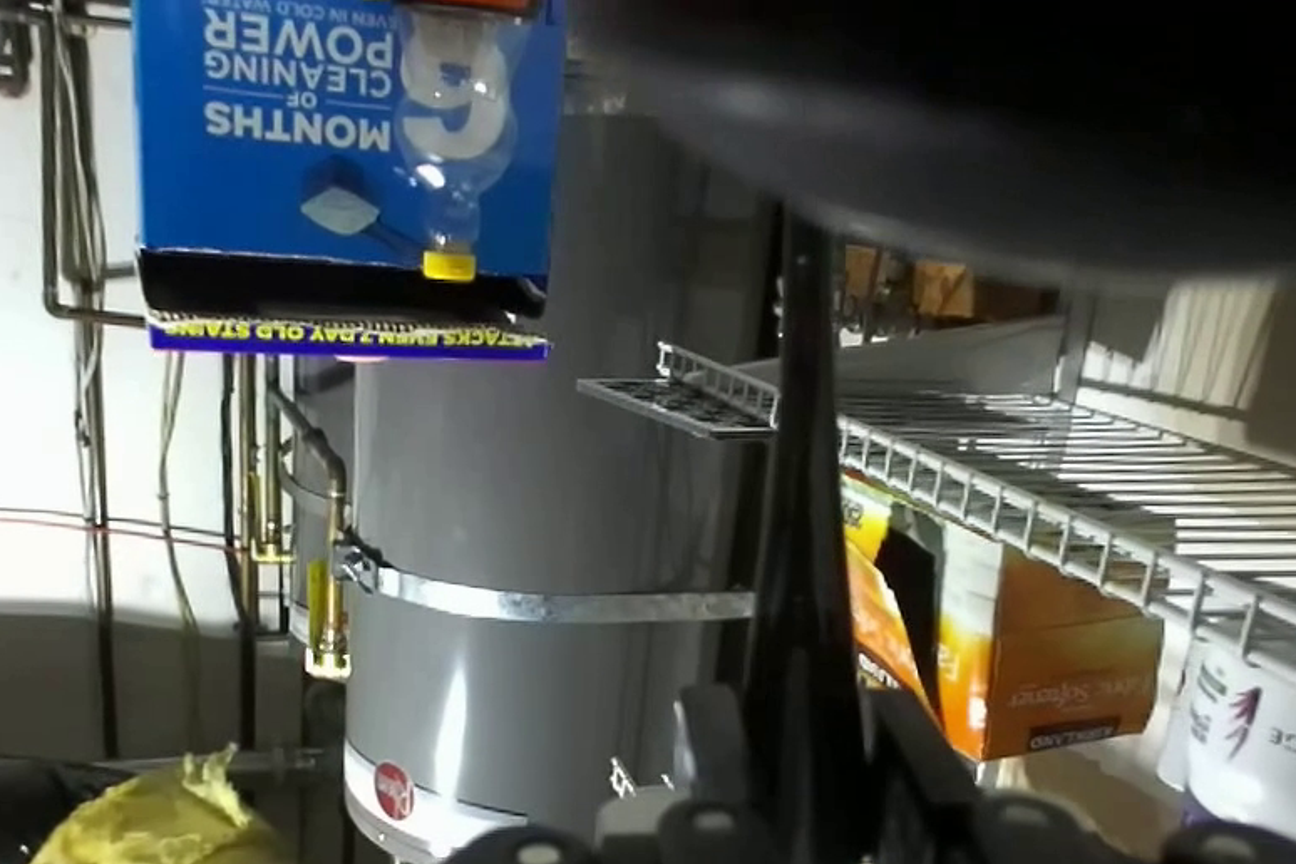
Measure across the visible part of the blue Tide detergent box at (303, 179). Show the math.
Physical span ~ 28.8 cm
Opposite edges: (141, 179), (553, 179)
Span in the image = 553 - 141 = 412 px
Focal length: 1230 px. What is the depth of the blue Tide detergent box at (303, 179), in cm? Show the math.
Depth = focal length * physical span / span in the image = 1230 * 28.8 / 412 = 86.0 cm
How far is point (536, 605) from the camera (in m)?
1.402
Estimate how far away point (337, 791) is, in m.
2.440
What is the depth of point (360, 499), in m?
1.513
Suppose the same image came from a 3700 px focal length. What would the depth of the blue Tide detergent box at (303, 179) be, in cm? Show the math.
Depth = focal length * physical span / span in the image = 3700 * 28.8 / 412 = 258.6 cm
